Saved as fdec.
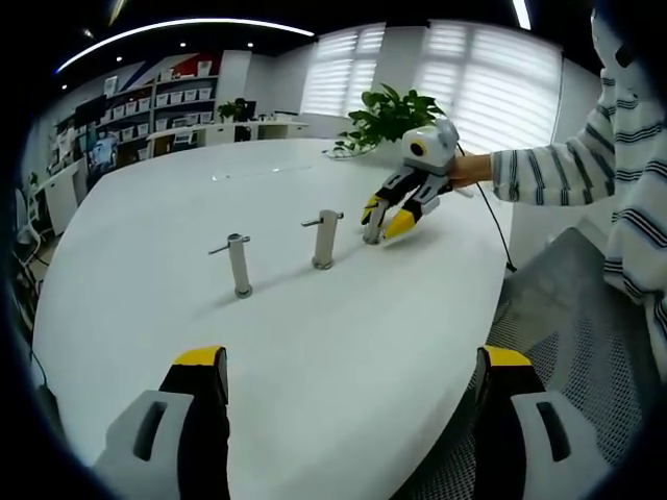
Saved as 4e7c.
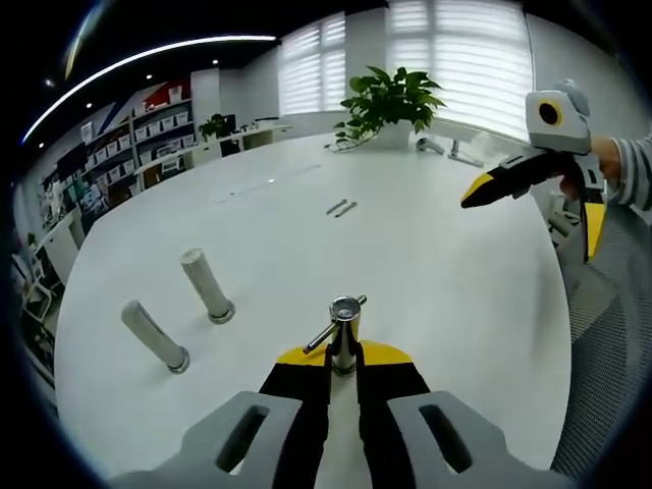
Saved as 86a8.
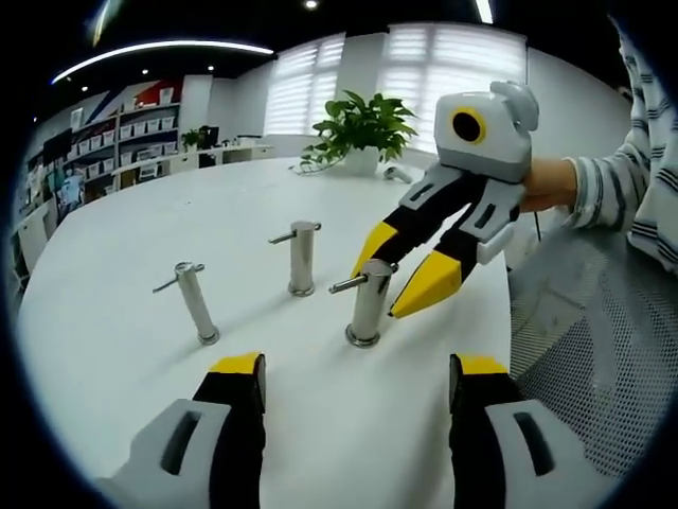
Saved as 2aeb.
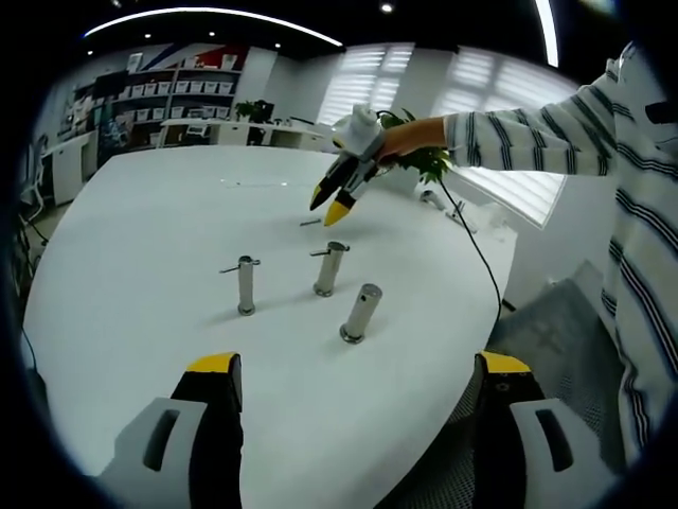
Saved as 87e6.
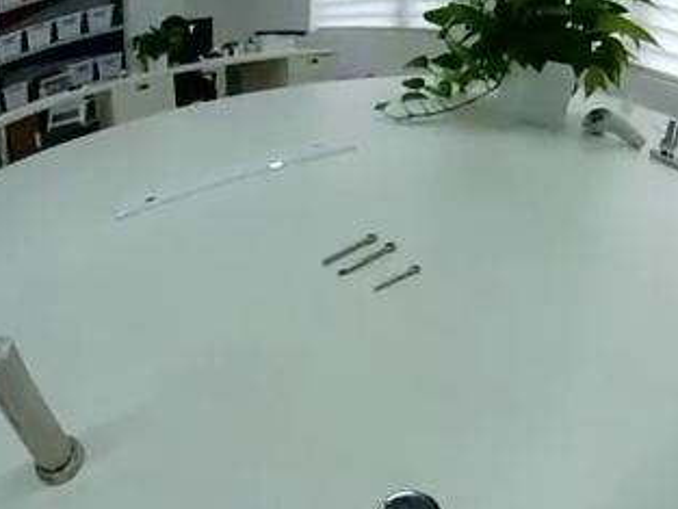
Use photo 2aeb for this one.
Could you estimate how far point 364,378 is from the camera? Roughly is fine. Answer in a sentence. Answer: Point 364,378 is at a depth of 0.2 m.
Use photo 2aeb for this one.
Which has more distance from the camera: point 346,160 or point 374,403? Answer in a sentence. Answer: From the camera's viewpoint, the farther of point 374,403 and point 346,160 is point 346,160.
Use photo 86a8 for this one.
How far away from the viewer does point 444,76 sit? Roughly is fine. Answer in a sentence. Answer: Measured from the camera, point 444,76 is 1.7 m away.
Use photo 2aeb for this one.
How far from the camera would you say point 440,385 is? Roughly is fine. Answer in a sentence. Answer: Along the camera's viewing axis, point 440,385 is 0.2 m out.
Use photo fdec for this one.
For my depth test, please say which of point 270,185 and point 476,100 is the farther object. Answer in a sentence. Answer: Comparing point 270,185 with point 476,100, the object at greater depth is point 476,100.
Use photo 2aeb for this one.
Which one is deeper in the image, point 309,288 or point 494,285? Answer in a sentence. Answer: In terms of distance to the camera, between point 494,285 and point 309,288 the larger belongs to point 494,285.
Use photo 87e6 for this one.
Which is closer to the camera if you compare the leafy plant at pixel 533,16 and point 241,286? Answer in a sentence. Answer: When the leafy plant at pixel 533,16 and point 241,286 are compared by distance to the camera, the closer is point 241,286.
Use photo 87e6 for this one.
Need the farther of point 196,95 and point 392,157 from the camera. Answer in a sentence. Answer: As for point 196,95 and point 392,157, the farther away is point 196,95.
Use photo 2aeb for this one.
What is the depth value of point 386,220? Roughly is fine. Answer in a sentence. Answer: The camera's distance to point 386,220 comes out to 0.6 m.
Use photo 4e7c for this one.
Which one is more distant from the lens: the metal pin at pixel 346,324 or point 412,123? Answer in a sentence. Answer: Of the two, the metal pin at pixel 346,324 and point 412,123, the farther is point 412,123.
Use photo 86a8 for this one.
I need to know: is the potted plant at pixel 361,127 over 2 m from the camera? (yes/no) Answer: No
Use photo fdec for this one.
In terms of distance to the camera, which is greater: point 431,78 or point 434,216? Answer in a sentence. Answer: Seen from the camera, of point 431,78 and point 434,216 the further one is point 431,78.
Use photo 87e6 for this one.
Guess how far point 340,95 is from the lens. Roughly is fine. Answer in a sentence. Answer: The image puts point 340,95 at a depth of 1.0 m.
